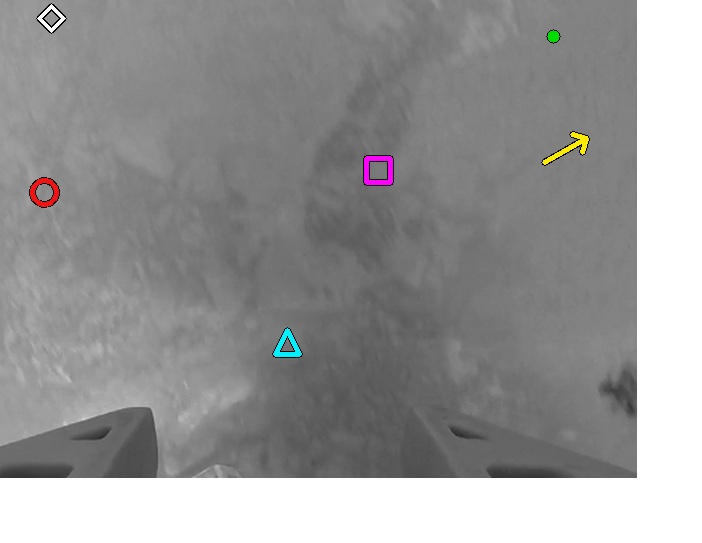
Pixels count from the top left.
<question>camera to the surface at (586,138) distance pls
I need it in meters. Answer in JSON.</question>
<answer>{"result_m": 0.098}</answer>
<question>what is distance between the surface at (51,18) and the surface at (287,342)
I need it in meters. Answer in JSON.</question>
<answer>{"result_m": 0.080}</answer>
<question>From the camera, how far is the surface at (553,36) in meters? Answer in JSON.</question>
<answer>{"result_m": 0.093}</answer>
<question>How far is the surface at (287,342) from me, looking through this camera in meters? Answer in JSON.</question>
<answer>{"result_m": 0.112}</answer>
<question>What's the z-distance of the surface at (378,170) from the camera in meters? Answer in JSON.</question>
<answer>{"result_m": 0.102}</answer>
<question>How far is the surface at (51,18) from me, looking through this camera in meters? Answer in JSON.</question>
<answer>{"result_m": 0.098}</answer>
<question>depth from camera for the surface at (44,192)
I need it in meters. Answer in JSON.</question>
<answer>{"result_m": 0.107}</answer>
